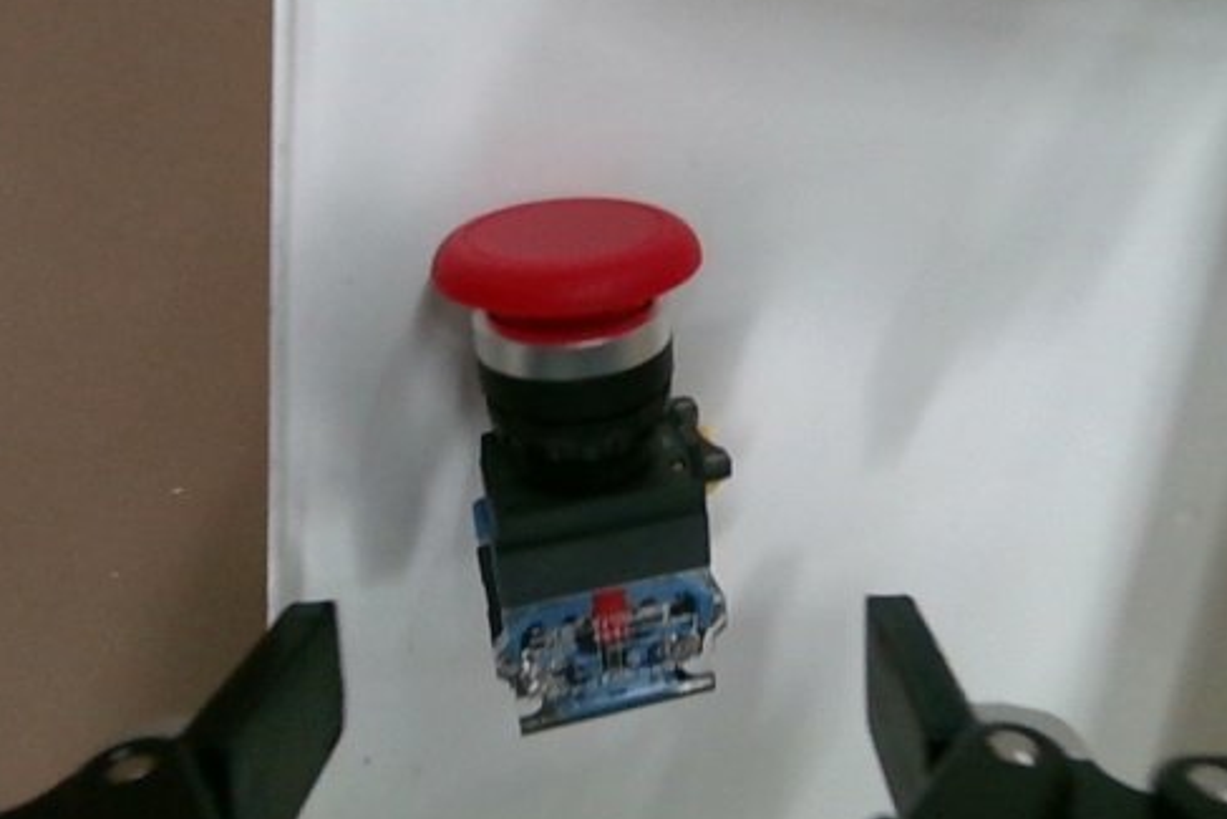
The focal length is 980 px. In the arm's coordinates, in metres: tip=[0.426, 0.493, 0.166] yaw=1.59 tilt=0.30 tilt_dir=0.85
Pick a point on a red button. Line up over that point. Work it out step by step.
Red button: pixel (575, 417)
Where the gripper would land: (604, 623)
Gap right in the picture ~ -0.005 m
Gap up in the picture ~ 0.045 m
Picture right, in the arm's axes = (cos(yaw), sin(yaw)) = (cos(1.59), sin(1.59)) = (-0.019, 1.000)
Picture up, in the arm's axes = (-sin(yaw), cos(yaw)) = (-1.000, -0.019)
Move = gap right * picture right + gap up * picture up = -0.005 * (-0.019, 1.000) + 0.045 * (-1.000, -0.019) = (-0.045, -0.006) m
Target = tip + move = (0.426, 0.493) + (-0.045, -0.006) = (0.381, 0.487) m
Length of the move = sqrt((-0.045)**2 + (-0.006)**2) = 0.045 m
Already lined up (within 0.02 m)? 0.045 >= 0.02, so no
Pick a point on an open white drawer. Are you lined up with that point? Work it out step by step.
Open white drawer: pixel (991, 137)
Where the gripper would land: (604, 623)
Gap right in the picture ~ 0.075 m
Gap up in the picture ~ 0.076 m
Picture right, in the arm's axes = (cos(yaw), sin(yaw)) = (cos(1.59), sin(1.59)) = (-0.019, 1.000)
Picture up, in the arm's axes = (-sin(yaw), cos(yaw)) = (-1.000, -0.019)
Move = gap right * picture right + gap up * picture up = 0.075 * (-0.019, 1.000) + 0.076 * (-1.000, -0.019) = (-0.077, 0.074) m
Target = tip + move = (0.426, 0.493) + (-0.077, 0.074) = (0.349, 0.567) m
Length of the move = sqrt((-0.077)**2 + 0.074**2) = 0.107 m
Lined up (within 0.02 m)? 0.107 >= 0.02, so no
